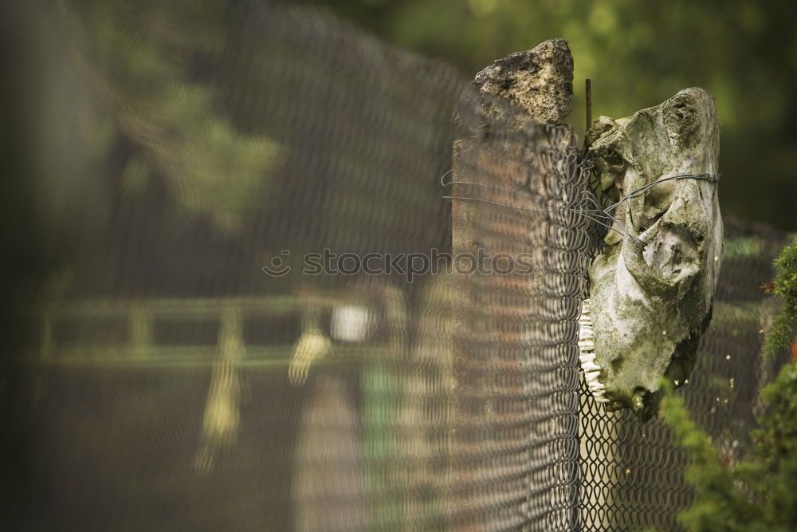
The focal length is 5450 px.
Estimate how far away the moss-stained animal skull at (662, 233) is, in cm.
577.2
